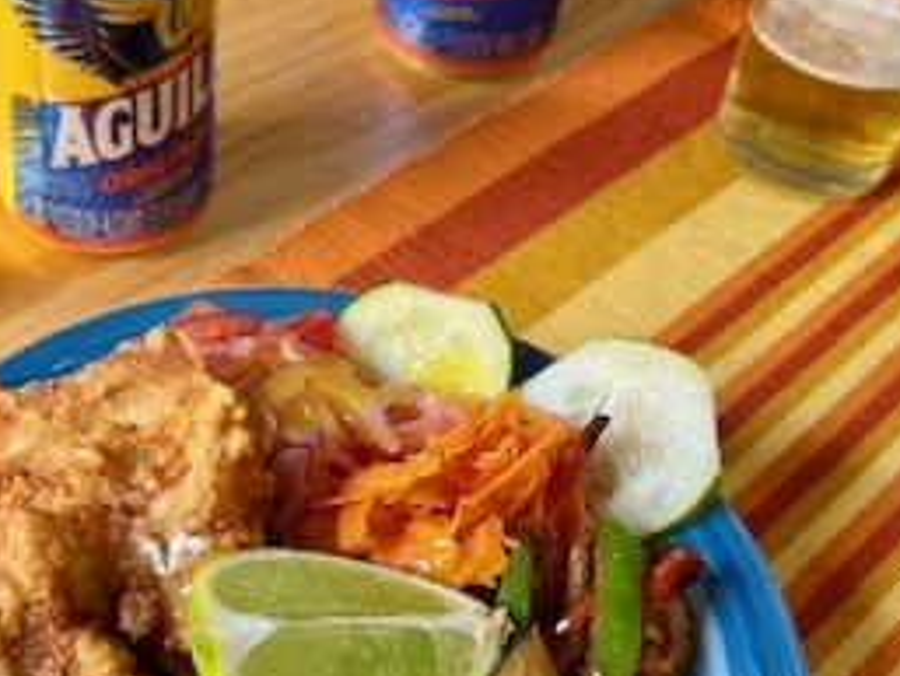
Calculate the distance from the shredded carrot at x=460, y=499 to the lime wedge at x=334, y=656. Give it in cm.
Approx. 7.2 cm.
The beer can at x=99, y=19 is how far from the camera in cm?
Approx. 67.4 cm.
